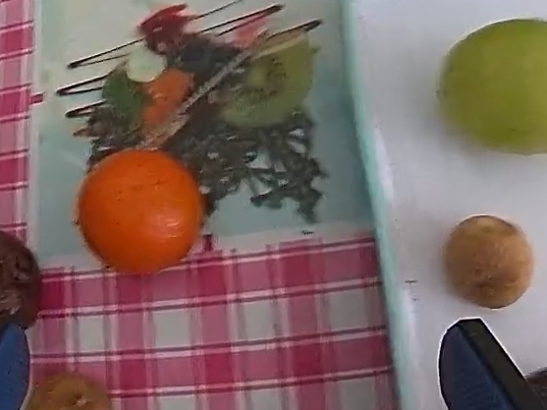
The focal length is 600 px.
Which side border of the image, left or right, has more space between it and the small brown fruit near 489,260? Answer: left
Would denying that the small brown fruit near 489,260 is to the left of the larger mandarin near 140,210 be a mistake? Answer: no
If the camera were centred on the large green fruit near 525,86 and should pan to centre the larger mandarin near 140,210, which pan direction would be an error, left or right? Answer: right
